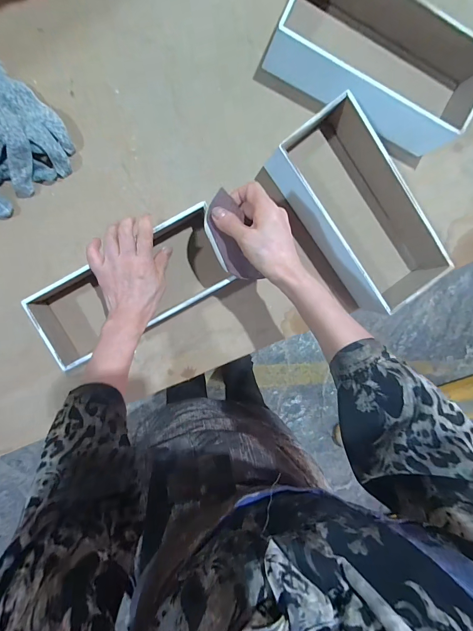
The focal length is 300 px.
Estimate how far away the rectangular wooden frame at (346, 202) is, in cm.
40.1
